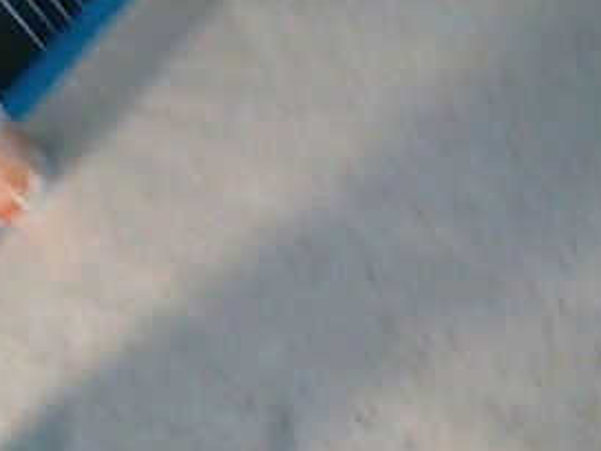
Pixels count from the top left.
Q: I'd like the distance from the camera to pixel [361, 253]. Answer in centimetres. Digits only.
A: 43.6
Q: Checking: how far is pixel [197, 177] from my camera right now, in centimetres? Digits only.
A: 54.3
Q: Is pixel [20, 169] nearer the camera than pixel [350, 186], or is it the reverse?
A: pixel [350, 186]
Q: the depth at pixel [341, 292], in centimetres? Digits only.
A: 42.5
Q: Given 90 cm, is pixel [383, 423] nearer the camera than that?
A: yes
Q: Depth estimate for pixel [571, 270], please. Answer in centimetres. Digits only.
A: 37.3
